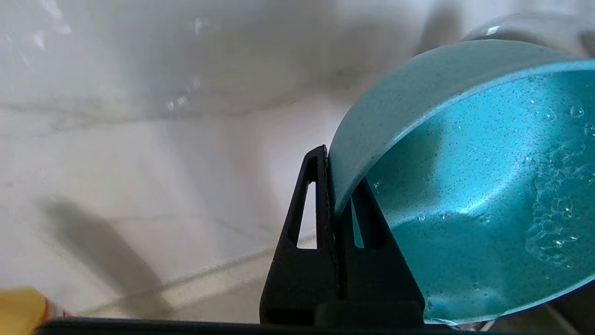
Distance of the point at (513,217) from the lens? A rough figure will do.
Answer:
About 17 centimetres
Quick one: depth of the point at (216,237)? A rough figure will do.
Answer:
About 39 centimetres
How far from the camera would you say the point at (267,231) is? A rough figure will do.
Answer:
About 41 centimetres
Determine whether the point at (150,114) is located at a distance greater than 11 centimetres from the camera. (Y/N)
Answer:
Y
